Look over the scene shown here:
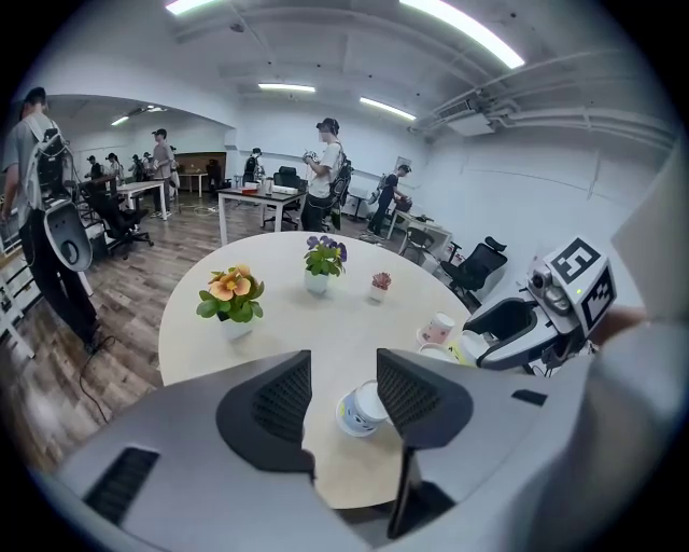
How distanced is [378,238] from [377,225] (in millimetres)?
415

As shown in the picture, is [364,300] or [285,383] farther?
[364,300]

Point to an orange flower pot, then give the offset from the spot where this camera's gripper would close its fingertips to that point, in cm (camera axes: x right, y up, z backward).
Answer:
[233,300], offset (-17.1, 1.2, -10.4)

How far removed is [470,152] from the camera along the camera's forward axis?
2451 millimetres

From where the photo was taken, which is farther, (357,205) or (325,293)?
(357,205)

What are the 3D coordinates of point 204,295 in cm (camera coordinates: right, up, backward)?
(-21.6, -3.7, -20.8)

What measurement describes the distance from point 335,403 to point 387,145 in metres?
5.336

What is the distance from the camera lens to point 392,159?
398.5 centimetres

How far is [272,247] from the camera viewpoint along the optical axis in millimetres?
625

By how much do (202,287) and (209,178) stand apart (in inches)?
196.16

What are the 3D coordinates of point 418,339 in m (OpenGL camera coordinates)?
(0.191, -0.168, -0.369)

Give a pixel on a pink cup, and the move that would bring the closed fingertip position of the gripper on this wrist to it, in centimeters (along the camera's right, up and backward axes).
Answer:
(438, 327), offset (21.1, -7.2, -21.7)

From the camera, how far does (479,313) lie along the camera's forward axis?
187 millimetres

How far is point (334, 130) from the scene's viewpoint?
1.424 m

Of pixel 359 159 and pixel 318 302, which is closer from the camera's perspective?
pixel 318 302

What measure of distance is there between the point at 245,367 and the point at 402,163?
541.2 centimetres

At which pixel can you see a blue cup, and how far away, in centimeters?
(359, 410), 15.1 centimeters

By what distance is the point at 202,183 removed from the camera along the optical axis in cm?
357.5

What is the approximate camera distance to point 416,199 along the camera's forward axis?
435.9cm

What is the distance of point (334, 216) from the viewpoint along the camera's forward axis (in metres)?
1.930
